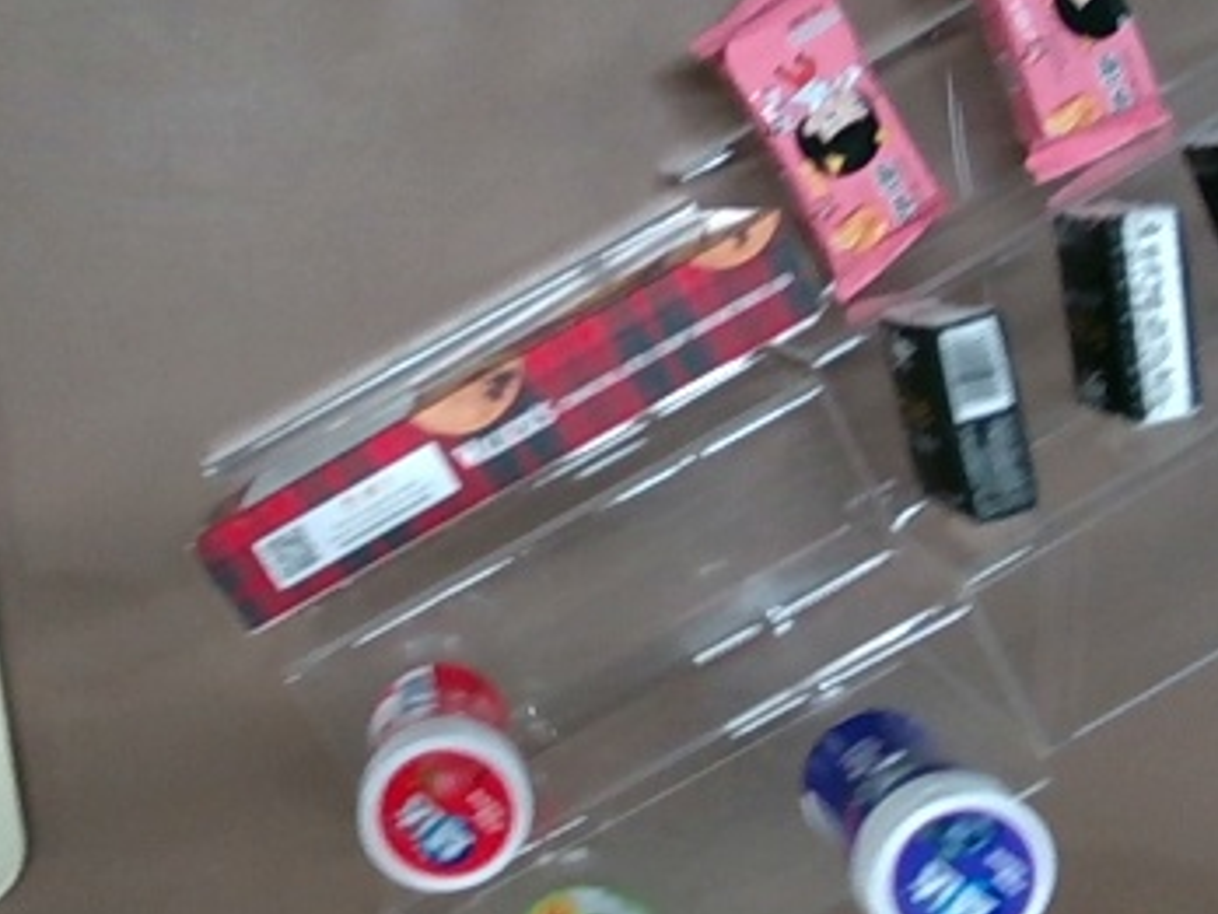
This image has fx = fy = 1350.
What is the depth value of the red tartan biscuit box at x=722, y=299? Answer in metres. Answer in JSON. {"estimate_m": 0.477}
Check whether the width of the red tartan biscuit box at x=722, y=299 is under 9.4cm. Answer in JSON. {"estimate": true}
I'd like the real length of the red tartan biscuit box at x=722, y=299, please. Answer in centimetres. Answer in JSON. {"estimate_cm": 23.9}
